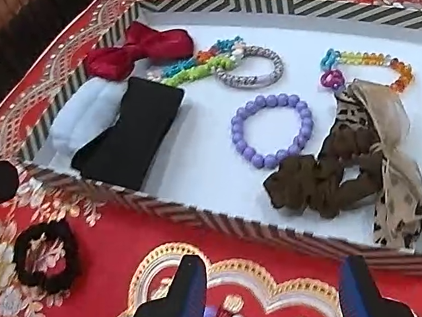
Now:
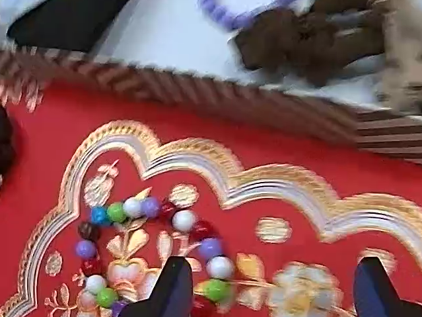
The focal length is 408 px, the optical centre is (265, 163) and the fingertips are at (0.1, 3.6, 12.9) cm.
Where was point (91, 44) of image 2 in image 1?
[143, 175]
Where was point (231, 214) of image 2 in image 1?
[271, 316]
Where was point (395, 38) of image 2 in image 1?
[388, 183]
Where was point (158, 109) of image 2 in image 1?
[206, 235]
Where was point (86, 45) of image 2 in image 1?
[140, 178]
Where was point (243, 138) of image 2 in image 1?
[276, 260]
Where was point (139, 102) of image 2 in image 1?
[190, 228]
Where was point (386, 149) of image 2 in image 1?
[382, 266]
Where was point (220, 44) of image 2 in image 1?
[251, 181]
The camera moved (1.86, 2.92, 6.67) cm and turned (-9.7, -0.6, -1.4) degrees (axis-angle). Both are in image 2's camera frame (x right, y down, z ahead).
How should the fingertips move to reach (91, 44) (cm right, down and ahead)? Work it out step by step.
In image 1: (143, 175)
Lens distortion: too large to triangulate
Depth ≈ 22.3 cm
Right of the camera ≈ -10.5 cm
Down from the camera ≈ -7.1 cm
From the fingertips = (right, down, depth) − fingertips = (-10.5, -7.1, 22.3) − (0.1, 3.6, 12.9) = (-10.6, -10.7, 9.4) cm
Would closing now pinch that exact spot? no
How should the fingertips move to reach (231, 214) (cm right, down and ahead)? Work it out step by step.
In image 1: (271, 316)
Lens distortion: small
Without the rotation = (271, 316) rotated by (9.7, 0.6, 1.4) degrees = (272, 241)
Shift in x = 272 − 231 = 41 px
Pixels from centre = 272 − 265 = 7 px
Depth = (focal length × move right − pixels from centre × move ahead) ÷ shift = (408 × 1.86 − 7 × 6.67) ÷ 41 = (758.88 − 46.69) ÷ 41 = 712.19 ÷ 41 = 17.4 cm
Right of the camera = (x − centre x) × depth ÷ focal length = (231 − 265) × 17.4 ÷ 408 = -1.4 cm
Down from the camera = (y − centre y) × depth ÷ focal length = (214 − 163) × 17.4 ÷ 408 = 2.2 cm
From the fingertips = (right, down, depth) − fingertips = (-1.4, 2.2, 17.4) − (0.1, 3.6, 12.9) = (-1.5, -1.4, 4.5) cm
Would closing now pinch that exact spot? no
